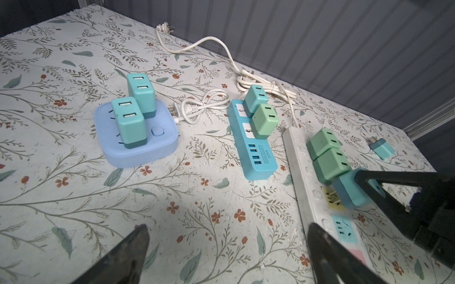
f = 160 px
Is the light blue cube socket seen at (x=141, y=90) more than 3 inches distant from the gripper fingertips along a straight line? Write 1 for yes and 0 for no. 1
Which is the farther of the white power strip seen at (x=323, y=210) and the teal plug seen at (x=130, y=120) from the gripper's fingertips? The white power strip
